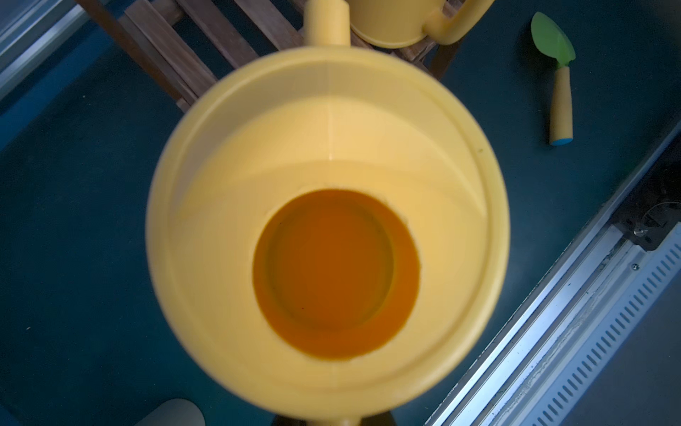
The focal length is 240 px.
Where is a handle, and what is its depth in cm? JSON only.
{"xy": [561, 101], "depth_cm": 35.2}
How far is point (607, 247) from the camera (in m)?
0.352
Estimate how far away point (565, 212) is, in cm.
36.3
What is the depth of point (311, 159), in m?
0.060
